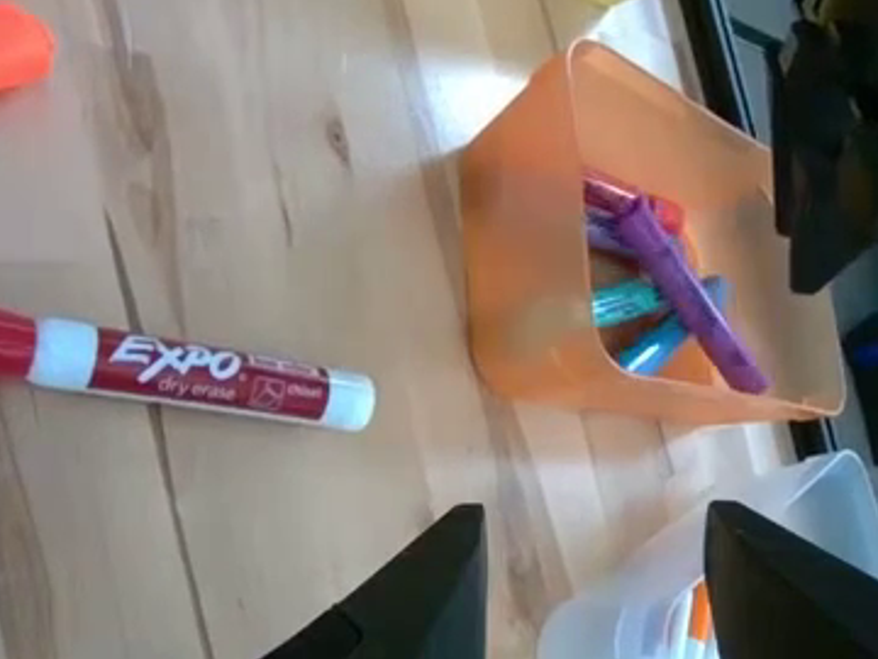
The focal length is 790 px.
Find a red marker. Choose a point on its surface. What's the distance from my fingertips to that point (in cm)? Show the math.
Where the fingertips would meet: pixel (614, 543), depth ~ 10.9 cm
Red marker: pixel (128, 364), depth ~ 19.7 cm
Forward = object depth - fingertip depth = 19.7 - 10.9 = 8.8 cm
Right of the fingertips ~ -11.3 cm
Down from the fingertips ~ -2.9 cm
Straight-line distance = sqrt(forward**2 + right**2 + down**2) = sqrt(8.8**2 + (-11.3)**2 + (-2.9)**2) = 14.6 cm
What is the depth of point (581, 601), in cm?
30.7
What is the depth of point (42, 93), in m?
0.21
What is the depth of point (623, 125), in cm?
33.4
